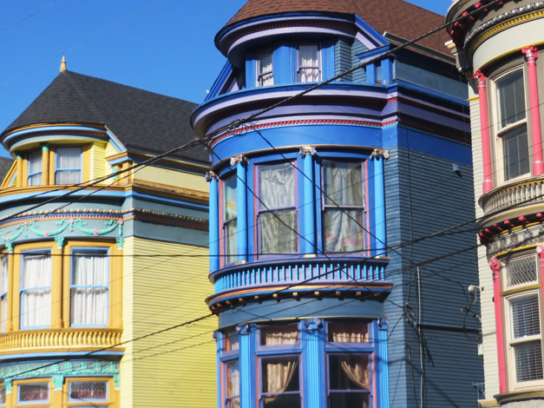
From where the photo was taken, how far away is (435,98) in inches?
1112

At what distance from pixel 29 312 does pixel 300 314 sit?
35.3ft

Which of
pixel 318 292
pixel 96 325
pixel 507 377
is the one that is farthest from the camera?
pixel 96 325

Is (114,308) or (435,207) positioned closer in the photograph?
(435,207)

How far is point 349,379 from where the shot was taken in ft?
85.8

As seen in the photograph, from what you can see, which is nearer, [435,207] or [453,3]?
[453,3]

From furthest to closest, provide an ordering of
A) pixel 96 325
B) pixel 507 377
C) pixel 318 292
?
pixel 96 325, pixel 318 292, pixel 507 377

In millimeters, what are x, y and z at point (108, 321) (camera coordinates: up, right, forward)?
(-3428, -4757, 33434)

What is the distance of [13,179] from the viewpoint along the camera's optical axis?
122 ft

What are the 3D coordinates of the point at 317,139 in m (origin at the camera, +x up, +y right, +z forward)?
(1.53, 1.07, 26.98)

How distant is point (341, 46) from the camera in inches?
1119

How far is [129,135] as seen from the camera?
1393 inches

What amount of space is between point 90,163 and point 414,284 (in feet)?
39.5

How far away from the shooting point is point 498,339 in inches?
832

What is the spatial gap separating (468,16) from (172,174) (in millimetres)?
15666

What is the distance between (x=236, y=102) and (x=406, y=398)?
26.5 feet

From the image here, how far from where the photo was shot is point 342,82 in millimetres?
27736

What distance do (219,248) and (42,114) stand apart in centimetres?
917

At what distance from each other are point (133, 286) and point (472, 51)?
1474 centimetres

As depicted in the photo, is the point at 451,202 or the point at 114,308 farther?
the point at 114,308

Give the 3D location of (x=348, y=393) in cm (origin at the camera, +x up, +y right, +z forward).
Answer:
(-432, 174, 2605)

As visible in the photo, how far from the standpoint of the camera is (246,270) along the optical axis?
2705 cm

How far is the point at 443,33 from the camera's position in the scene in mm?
33550
